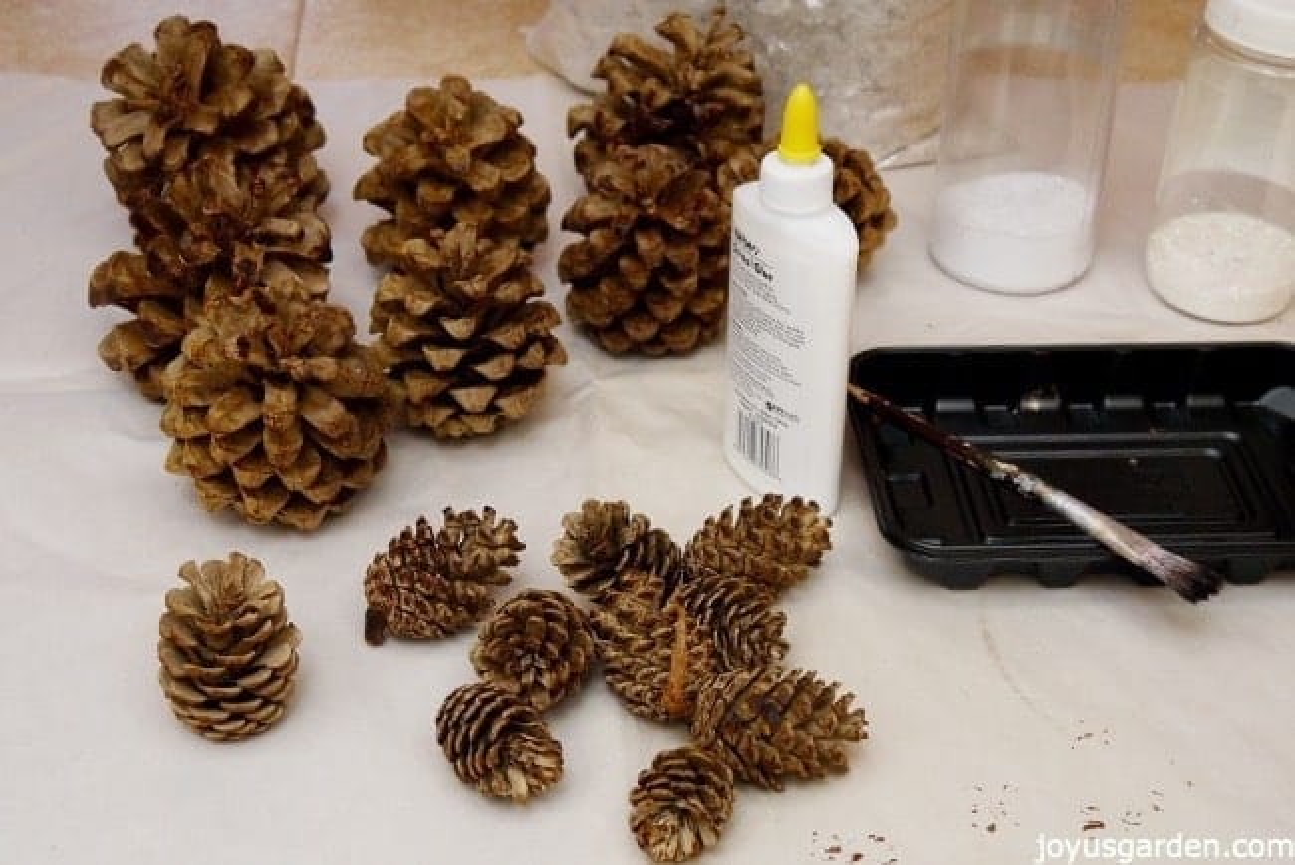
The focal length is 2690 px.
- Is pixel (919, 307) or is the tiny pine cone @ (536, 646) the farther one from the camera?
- Pixel (919, 307).
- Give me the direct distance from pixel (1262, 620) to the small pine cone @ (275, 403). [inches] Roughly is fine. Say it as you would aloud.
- Sixteen inches.
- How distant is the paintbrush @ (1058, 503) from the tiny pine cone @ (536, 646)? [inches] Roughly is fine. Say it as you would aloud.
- Nine inches.
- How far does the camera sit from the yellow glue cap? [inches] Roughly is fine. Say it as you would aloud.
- Forty-one inches.
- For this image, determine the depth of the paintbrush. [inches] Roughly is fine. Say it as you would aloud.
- Forty-three inches.
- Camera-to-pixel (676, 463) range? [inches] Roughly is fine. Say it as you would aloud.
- Forty-six inches.
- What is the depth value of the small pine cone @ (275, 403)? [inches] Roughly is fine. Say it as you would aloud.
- Forty-two inches.
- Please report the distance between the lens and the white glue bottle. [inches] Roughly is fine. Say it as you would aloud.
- Forty-two inches.
